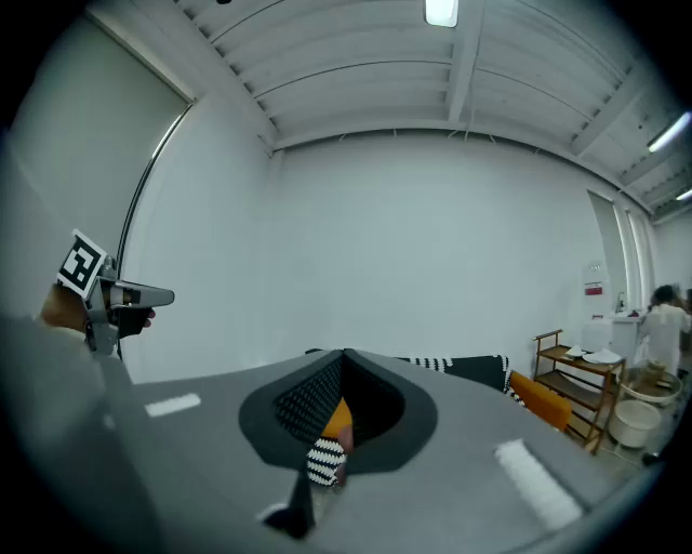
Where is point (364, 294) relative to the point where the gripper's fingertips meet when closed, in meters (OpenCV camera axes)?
(0.141, 0.110, 1.100)

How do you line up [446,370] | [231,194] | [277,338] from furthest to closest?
[277,338], [231,194], [446,370]

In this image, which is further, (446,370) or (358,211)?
(358,211)

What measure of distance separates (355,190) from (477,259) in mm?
1116

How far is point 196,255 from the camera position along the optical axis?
85.6cm

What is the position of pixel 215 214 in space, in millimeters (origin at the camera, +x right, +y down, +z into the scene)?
(-974, -433, 984)

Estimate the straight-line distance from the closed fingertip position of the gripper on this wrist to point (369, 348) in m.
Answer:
1.18

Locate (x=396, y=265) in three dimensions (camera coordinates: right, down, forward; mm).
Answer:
(363, -54, 1172)

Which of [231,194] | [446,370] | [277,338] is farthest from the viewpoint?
[277,338]

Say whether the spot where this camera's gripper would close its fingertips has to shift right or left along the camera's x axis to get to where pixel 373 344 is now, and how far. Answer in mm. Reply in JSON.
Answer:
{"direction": "right", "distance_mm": 205}

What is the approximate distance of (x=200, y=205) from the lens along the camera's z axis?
2.785 ft

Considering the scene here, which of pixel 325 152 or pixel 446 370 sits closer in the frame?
pixel 446 370

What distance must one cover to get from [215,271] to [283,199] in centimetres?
92.4

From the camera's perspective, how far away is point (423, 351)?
3.462 feet

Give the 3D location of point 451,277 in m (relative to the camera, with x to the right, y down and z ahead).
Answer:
(0.754, 0.033, 1.063)

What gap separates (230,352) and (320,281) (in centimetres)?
96.3

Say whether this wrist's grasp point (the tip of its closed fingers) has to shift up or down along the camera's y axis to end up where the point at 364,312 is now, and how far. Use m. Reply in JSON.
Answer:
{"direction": "down", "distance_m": 0.239}

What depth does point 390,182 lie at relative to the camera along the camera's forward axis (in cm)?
124.2

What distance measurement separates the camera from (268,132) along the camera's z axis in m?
1.30

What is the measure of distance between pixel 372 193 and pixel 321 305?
1015 mm

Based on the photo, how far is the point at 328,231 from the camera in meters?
1.33

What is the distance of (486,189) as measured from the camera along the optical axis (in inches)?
40.58

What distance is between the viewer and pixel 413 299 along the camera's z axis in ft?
3.67

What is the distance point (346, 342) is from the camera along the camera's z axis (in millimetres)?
1201

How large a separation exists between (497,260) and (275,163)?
2288 millimetres

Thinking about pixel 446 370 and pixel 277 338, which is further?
pixel 277 338

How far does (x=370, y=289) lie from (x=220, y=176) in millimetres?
1460
